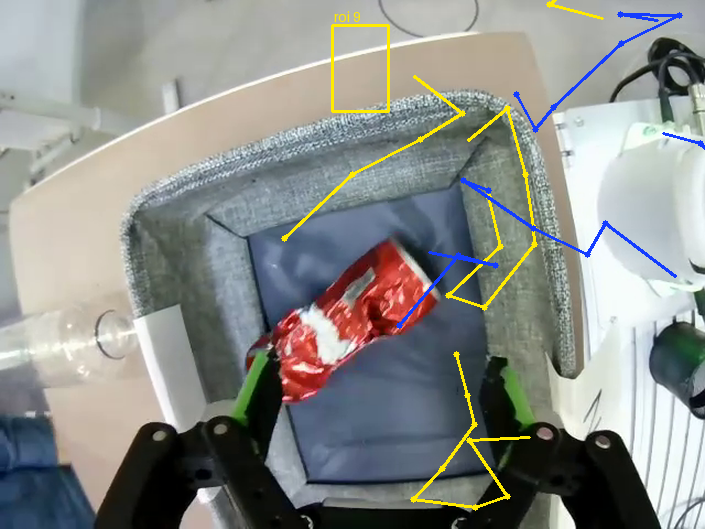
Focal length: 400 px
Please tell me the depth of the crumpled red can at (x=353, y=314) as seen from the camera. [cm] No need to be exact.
24 centimeters

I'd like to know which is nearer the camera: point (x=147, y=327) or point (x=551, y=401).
Point (x=551, y=401)

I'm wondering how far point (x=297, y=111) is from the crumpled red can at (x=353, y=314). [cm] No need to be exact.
16 centimeters

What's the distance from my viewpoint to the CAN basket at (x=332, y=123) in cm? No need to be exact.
17 centimeters

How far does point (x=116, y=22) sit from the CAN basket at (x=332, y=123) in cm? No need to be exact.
186 centimeters

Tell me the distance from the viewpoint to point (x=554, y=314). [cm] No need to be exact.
16 centimeters

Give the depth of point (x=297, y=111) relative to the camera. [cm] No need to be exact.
28 centimeters

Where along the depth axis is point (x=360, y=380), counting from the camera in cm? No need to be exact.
29 centimeters

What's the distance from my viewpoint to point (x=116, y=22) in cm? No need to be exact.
131 centimeters

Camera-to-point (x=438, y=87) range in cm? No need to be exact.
26 centimeters

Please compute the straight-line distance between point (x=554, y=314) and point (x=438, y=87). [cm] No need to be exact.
18 centimeters

